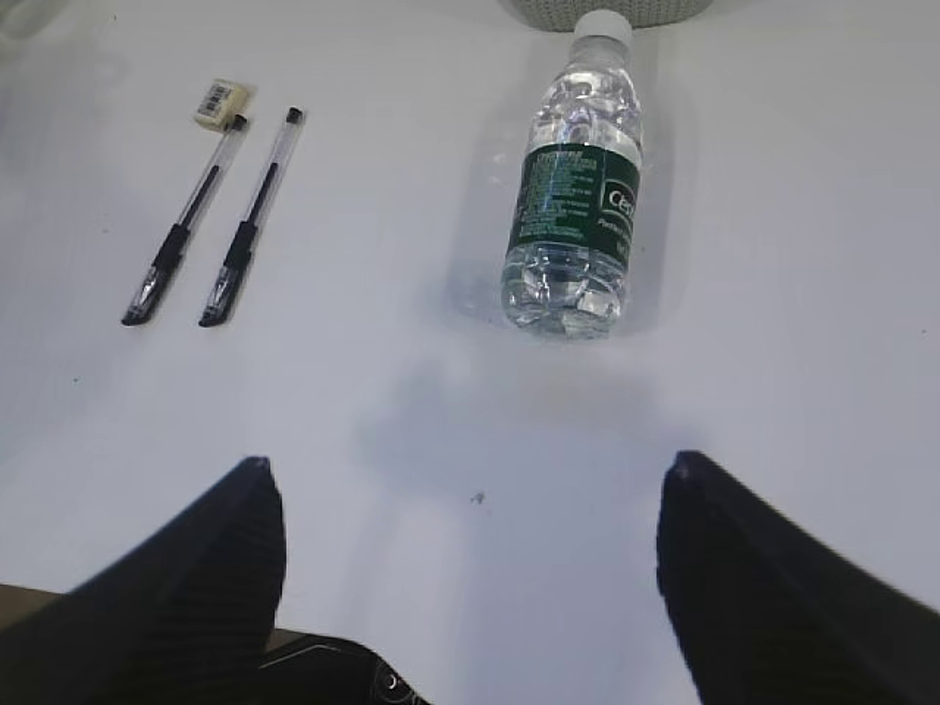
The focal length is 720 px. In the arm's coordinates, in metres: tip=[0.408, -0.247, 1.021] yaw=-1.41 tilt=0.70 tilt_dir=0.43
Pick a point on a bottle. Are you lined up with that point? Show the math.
Bottle: pixel (576, 206)
Spot straight below the gripper: (565, 494)
Offset right in the picture: about 0.013 m
Offset up in the picture: about 0.131 m
Picture right, in the arm's axes = (cos(yaw), sin(yaw)) = (cos(-1.41), sin(-1.41)) = (0.160, -0.987)
Picture up, in the arm's axes = (-sin(yaw), cos(yaw)) = (0.987, 0.160)
Move = offset right * picture right + offset up * picture up = 0.013 * (0.160, -0.987) + 0.131 * (0.987, 0.160) = (0.131, 0.008) m
Target = tip + move = (0.408, -0.247) + (0.131, 0.008) = (0.539, -0.239) m
Distance to move = sqrt(0.131^2 + 0.008^2) = 0.131 m
Lined up (within 0.02 m)? 0.131 >= 0.02, so no
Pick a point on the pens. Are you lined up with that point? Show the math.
Pens: pixel (184, 221)
Spot straight below the gripper: (565, 494)
Offset right in the picture: about -0.231 m
Offset up in the picture: about 0.169 m
Picture right, in the arm's axes = (cos(yaw), sin(yaw)) = (cos(-1.41), sin(-1.41)) = (0.160, -0.987)
Picture up, in the arm's axes = (-sin(yaw), cos(yaw)) = (0.987, 0.160)
Move = offset right * picture right + offset up * picture up = -0.231 * (0.160, -0.987) + 0.169 * (0.987, 0.160) = (0.130, 0.255) m
Target = tip + move = (0.408, -0.247) + (0.130, 0.255) = (0.538, 0.008) m
Distance to move = sqrt(0.130^2 + 0.255^2) = 0.286 m
Lined up (within 0.02 m)? 0.286 >= 0.02, so no
